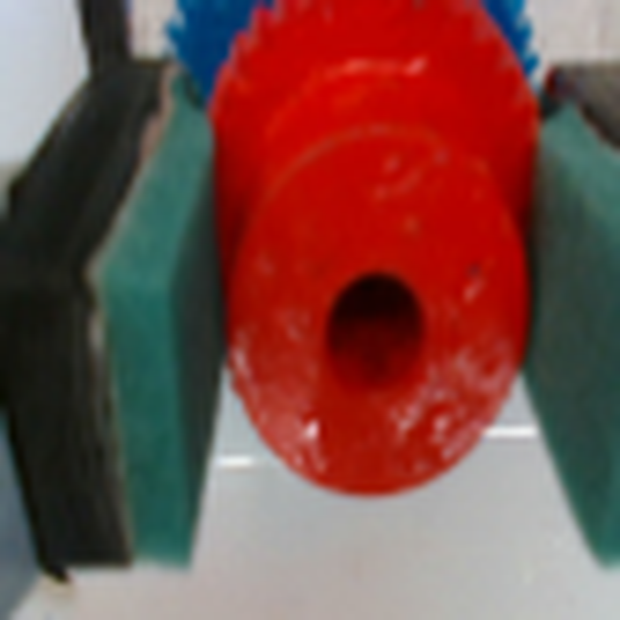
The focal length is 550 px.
[request] What is the depth value of pixel [350, 527]?
A: 60.4 cm B: 8.2 cm C: 31.1 cm D: 16.0 cm
[reply] C
[request] How far off is pixel [402, 527] from pixel [431, 594]?
A: 5.1 cm B: 3.1 cm C: 1.9 cm D: 8.3 cm
[reply] A
[request] i need the depth for pixel [431, 594]
A: 49.8 cm B: 31.3 cm
[reply] B
[request] How far away does pixel [461, 505] sit from the point where this was shot?
A: 95.7 cm B: 31.1 cm C: 54.5 cm D: 168.0 cm
[reply] B
[request] Tell me if pixel [210, 527] is beyond 50 cm from the camera.
A: Yes B: No
[reply] B
[request] How far from the camera would you say pixel [402, 527] is?
A: 31.0 cm B: 21.1 cm
[reply] A
[request] Distance from pixel [594, 579] to pixel [350, 527]?
A: 3.4 cm B: 35.3 cm C: 7.4 cm D: 16.2 cm
[reply] D
[request] depth of pixel [594, 579]
A: 30.7 cm B: 63.7 cm
[reply] A
